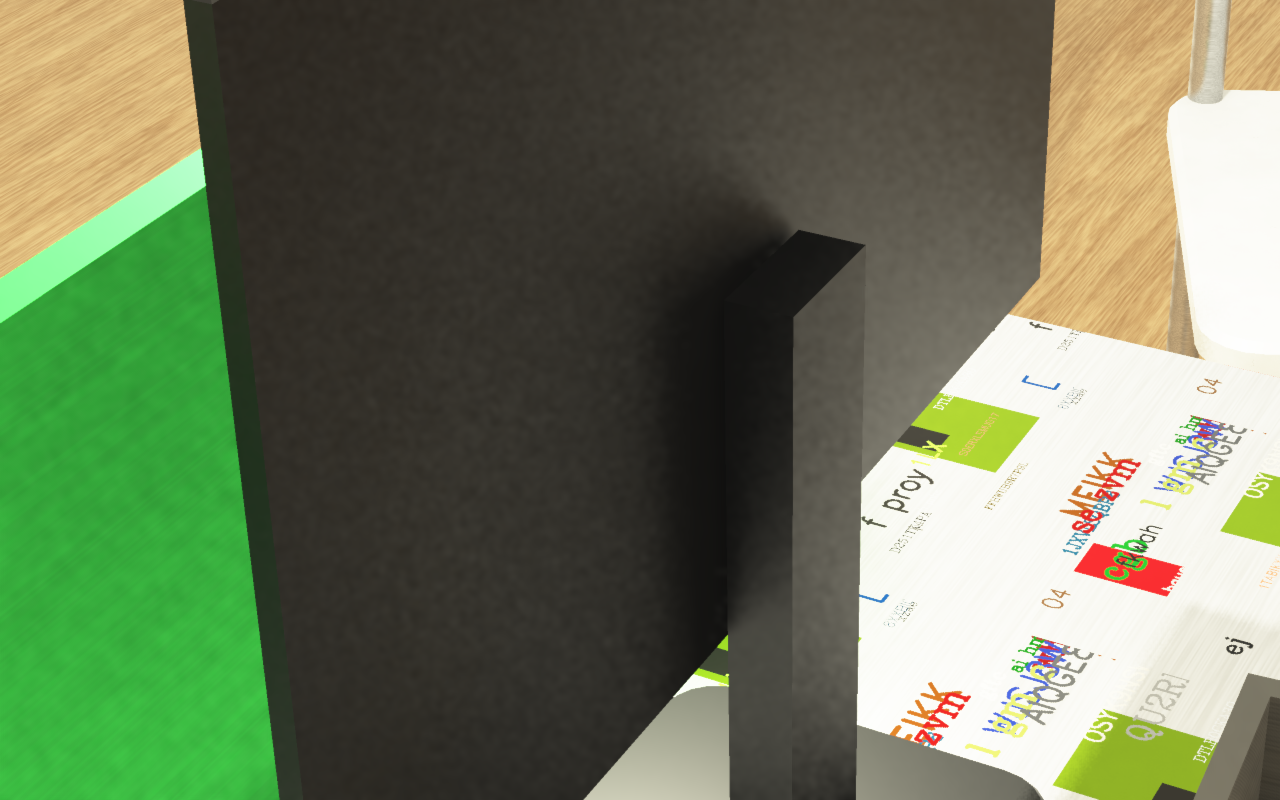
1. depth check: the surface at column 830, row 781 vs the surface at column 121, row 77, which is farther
the surface at column 121, row 77
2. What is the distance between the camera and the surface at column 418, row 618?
29.7 inches
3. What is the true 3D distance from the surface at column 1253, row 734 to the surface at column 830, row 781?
6.2 inches
